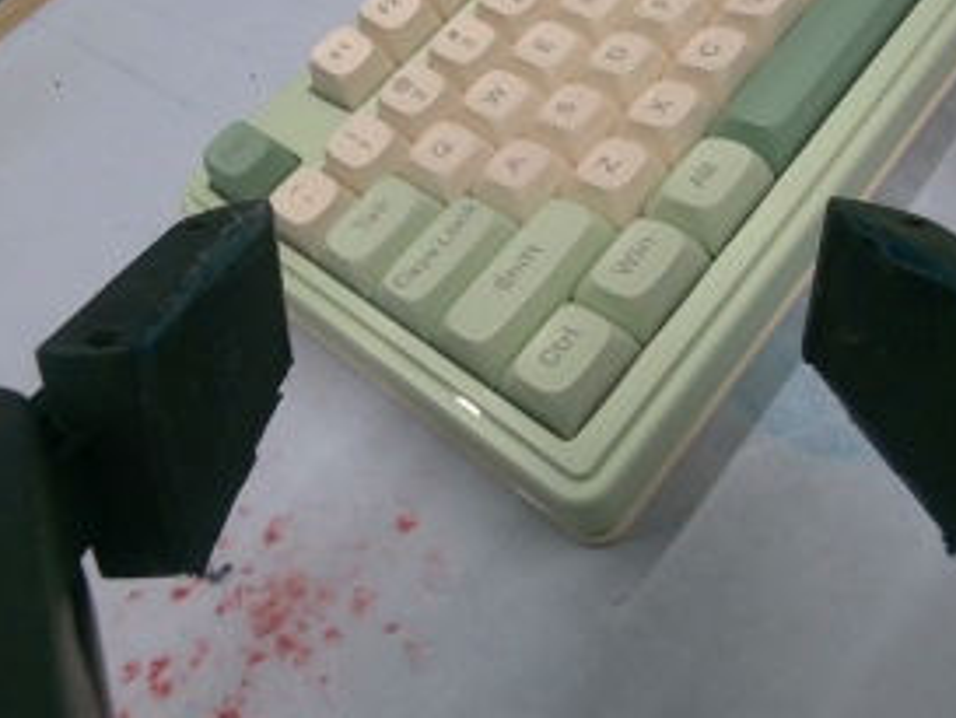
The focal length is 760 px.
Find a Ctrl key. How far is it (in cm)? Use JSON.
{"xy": [565, 366], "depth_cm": 13.8}
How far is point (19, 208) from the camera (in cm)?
27.5
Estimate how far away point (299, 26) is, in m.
0.285
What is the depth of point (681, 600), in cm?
13.8
